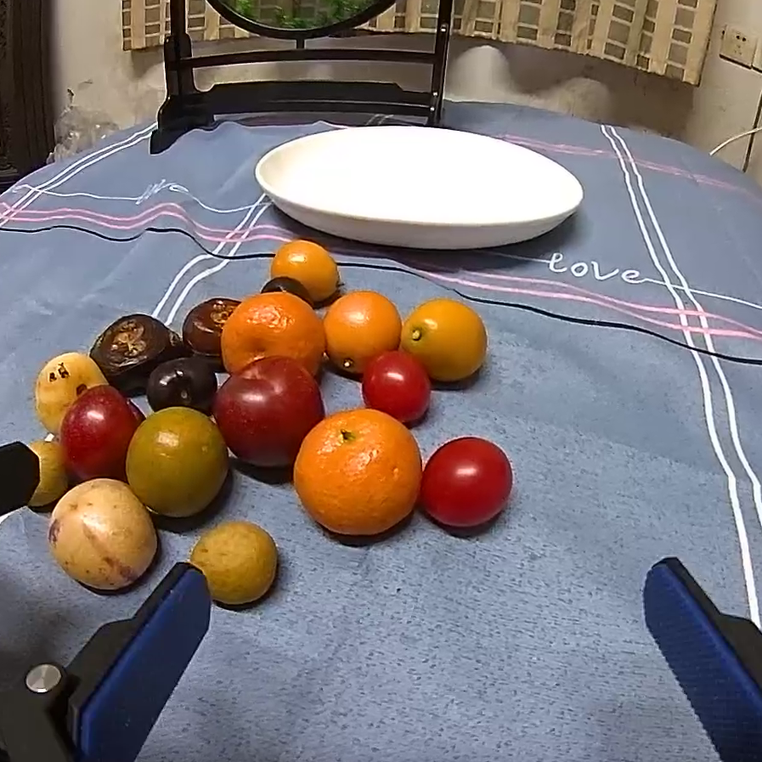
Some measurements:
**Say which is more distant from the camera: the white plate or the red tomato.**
white plate

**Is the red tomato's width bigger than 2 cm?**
Yes.

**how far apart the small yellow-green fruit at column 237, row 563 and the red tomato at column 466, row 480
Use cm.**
8

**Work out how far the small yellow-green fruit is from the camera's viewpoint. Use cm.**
14

